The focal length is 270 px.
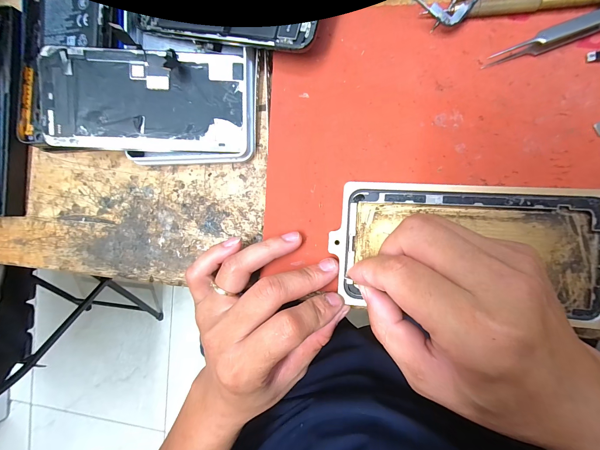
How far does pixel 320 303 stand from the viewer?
17.4 centimetres

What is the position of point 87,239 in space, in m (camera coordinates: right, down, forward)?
(-0.180, 0.012, 0.229)

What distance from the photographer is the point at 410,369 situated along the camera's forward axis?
150 mm

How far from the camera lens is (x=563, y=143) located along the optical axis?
0.17 metres

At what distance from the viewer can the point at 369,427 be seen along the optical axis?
0.882 feet

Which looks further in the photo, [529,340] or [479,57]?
[479,57]

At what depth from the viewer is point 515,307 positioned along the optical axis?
112 millimetres

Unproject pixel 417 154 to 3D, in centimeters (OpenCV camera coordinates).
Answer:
(8.2, -4.9, 18.8)

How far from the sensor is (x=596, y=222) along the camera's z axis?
16.6cm

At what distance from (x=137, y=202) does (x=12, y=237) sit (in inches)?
4.93

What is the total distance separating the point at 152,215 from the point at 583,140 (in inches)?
12.20

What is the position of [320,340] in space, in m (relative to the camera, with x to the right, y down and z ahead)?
(0.014, 0.080, 0.188)

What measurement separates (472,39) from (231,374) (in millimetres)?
263

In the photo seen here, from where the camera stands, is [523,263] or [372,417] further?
[372,417]

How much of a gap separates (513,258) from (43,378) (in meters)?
1.50

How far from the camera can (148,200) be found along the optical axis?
0.22 metres

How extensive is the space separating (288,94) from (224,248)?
0.398 feet

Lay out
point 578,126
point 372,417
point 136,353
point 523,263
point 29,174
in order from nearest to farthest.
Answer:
point 523,263
point 578,126
point 29,174
point 372,417
point 136,353

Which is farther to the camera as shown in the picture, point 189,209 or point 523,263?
point 189,209

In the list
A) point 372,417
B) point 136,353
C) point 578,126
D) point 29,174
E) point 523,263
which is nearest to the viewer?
point 523,263

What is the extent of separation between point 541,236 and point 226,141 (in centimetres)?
22.5

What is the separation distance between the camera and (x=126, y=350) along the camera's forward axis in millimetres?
1012

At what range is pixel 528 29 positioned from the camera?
0.580ft
